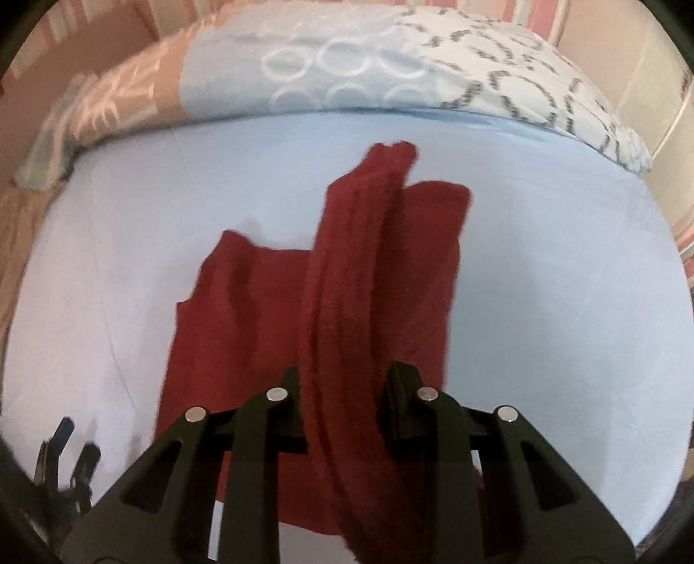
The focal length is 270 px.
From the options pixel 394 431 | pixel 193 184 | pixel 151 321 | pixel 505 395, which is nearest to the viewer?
pixel 394 431

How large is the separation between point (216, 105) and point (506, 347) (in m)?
0.616

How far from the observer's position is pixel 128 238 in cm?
32.4

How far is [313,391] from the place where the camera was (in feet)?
0.236

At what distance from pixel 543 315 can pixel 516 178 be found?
22.7cm

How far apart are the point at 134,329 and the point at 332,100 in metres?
0.476

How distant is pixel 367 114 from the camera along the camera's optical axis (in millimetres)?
418

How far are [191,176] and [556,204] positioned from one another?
609 mm

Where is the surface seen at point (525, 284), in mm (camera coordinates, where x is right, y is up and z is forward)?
(220, -8, 278)

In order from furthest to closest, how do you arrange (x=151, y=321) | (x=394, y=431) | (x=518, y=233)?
(x=518, y=233) → (x=151, y=321) → (x=394, y=431)

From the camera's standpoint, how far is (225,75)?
0.357 m

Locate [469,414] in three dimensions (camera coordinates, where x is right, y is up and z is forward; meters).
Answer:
(0.035, -0.040, 0.065)

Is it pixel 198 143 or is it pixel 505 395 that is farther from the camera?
pixel 198 143

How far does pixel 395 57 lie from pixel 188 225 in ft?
1.417

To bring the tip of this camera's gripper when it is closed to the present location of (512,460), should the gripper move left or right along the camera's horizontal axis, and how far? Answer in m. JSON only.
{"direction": "right", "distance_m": 0.037}

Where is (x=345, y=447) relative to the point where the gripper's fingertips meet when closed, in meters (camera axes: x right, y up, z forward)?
(-0.002, -0.010, -0.067)

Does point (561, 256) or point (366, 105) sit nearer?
point (561, 256)

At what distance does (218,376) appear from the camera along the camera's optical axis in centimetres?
18.2

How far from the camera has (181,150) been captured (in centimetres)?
40.8

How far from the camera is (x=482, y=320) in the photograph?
263 millimetres

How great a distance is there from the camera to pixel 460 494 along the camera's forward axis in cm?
3.7

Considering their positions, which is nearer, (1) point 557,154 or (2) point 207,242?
(2) point 207,242

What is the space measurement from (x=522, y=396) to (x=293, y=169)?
0.415 meters

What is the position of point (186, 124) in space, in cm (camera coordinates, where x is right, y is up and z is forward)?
(-35.9, 34.1, 44.5)

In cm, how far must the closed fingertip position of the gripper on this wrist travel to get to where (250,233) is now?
24.1

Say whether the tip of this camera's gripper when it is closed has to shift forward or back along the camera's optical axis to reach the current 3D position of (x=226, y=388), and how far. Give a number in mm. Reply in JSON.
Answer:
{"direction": "forward", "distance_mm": 45}

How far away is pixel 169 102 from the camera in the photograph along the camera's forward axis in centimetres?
37.6
